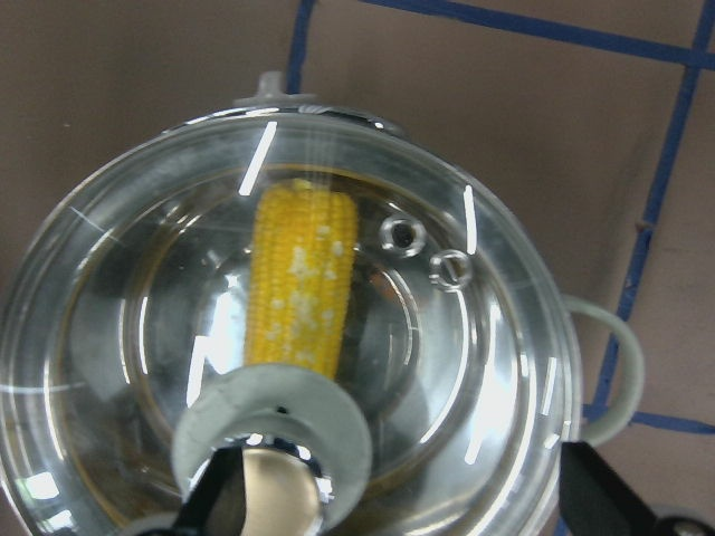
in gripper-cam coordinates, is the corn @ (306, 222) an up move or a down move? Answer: up
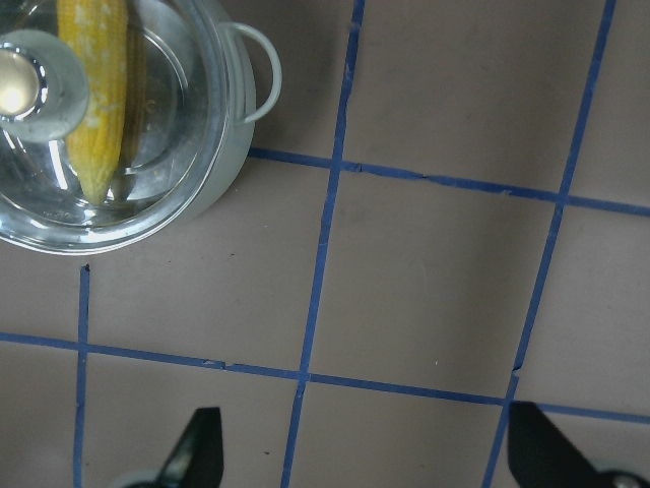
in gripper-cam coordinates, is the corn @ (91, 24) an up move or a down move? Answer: up
